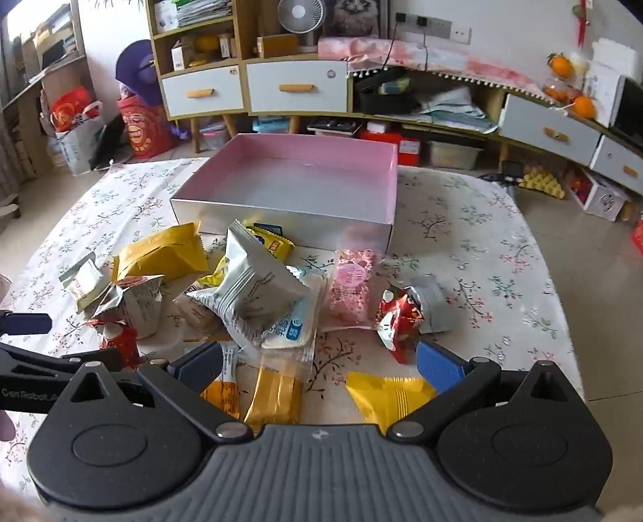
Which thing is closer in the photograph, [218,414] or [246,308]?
[218,414]

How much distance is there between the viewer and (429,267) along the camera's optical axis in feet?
0.961

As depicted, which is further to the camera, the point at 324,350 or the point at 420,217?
the point at 420,217

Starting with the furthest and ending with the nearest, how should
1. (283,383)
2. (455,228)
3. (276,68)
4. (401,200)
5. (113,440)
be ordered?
1. (276,68)
2. (401,200)
3. (455,228)
4. (283,383)
5. (113,440)

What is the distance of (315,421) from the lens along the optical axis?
19.5 centimetres

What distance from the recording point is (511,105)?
739mm

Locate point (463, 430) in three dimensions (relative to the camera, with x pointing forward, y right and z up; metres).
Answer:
(0.052, 0.031, -0.034)

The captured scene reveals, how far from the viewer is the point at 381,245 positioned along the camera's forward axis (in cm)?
29.0

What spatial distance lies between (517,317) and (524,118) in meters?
0.932

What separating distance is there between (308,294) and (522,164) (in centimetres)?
100.8

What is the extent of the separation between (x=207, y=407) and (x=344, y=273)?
0.201 meters

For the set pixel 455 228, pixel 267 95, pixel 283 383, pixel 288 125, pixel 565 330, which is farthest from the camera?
pixel 288 125

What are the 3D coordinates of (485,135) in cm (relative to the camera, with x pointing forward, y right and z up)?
(85.8, 58.9, 48.6)

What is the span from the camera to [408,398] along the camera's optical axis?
176 millimetres

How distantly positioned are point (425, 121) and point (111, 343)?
3.404 feet

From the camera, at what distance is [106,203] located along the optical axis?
413mm

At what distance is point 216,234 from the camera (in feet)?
1.094

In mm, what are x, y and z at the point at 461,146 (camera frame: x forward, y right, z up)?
(961, 537, 476)

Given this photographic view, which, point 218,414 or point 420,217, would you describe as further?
point 420,217

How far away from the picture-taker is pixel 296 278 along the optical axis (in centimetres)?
23.3

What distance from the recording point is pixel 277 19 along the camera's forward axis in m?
0.797

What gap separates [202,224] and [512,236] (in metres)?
0.384

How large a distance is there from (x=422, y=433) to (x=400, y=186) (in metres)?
0.386
